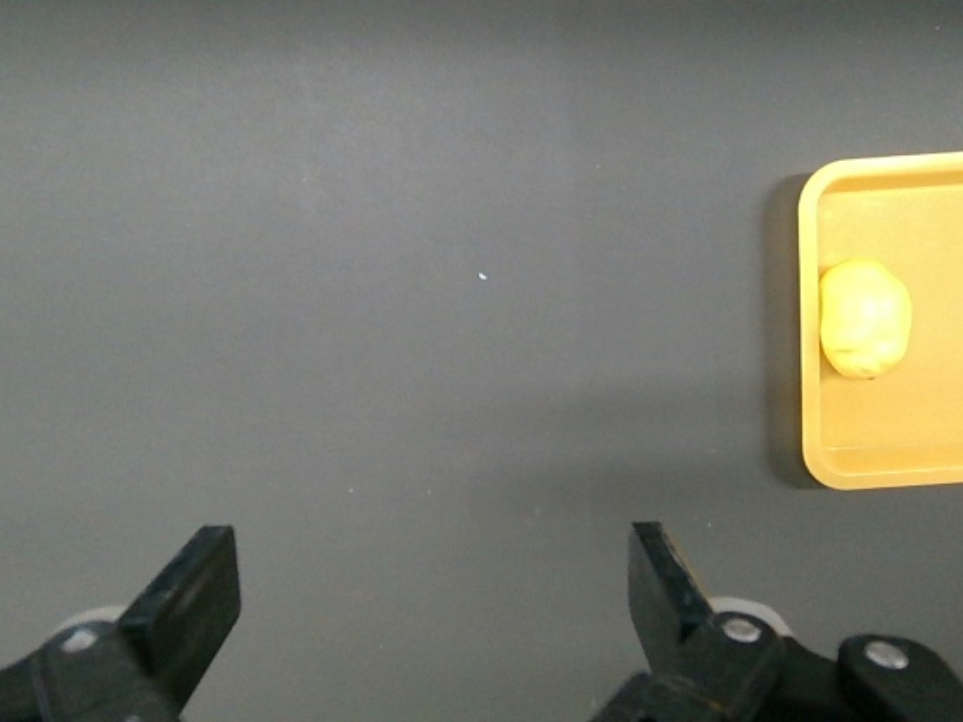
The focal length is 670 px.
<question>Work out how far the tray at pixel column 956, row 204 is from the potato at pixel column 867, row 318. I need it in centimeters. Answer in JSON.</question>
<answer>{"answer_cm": 13.7}</answer>
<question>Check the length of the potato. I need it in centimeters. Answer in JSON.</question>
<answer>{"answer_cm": 9.0}</answer>
